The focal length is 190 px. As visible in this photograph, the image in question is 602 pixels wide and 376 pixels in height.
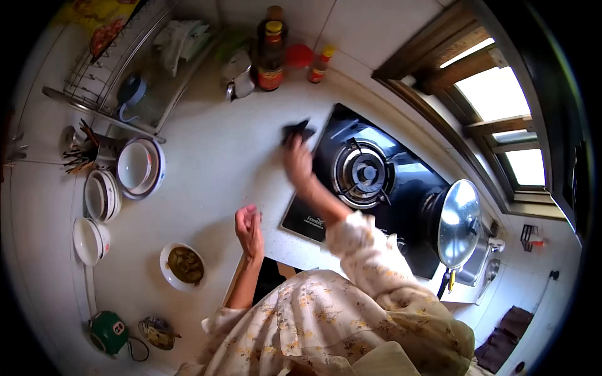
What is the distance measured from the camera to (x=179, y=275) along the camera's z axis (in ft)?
1.542

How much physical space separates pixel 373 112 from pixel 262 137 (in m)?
0.372

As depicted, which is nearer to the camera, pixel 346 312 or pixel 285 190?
pixel 346 312

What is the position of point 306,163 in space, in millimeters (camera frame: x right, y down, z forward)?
(32, -65, 466)

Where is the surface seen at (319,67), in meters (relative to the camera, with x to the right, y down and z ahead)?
(0.072, -0.340, 0.456)

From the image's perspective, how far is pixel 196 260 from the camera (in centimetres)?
47.1

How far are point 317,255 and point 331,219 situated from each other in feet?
0.745

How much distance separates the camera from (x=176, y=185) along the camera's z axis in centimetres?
47.3

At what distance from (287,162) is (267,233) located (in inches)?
8.30

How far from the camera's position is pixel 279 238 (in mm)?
538

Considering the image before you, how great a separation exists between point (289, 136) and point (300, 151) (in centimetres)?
6.9

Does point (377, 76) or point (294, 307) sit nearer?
point (294, 307)

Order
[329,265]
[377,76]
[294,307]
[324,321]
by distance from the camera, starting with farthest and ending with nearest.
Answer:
[329,265] > [377,76] > [294,307] > [324,321]

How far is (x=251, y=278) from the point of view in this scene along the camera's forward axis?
1.215 ft

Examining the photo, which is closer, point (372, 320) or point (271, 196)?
point (372, 320)

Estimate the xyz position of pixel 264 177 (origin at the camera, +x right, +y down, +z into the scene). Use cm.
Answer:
(-7.7, -3.5, 52.1)

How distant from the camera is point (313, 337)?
193 millimetres

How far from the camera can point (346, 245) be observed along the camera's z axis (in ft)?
1.131

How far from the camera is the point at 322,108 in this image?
1.794 ft

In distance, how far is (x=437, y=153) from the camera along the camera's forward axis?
0.611 metres

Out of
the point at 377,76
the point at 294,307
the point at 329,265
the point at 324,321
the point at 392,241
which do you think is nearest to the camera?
the point at 324,321

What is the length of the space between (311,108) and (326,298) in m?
0.497

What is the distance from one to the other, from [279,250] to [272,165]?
0.241 metres
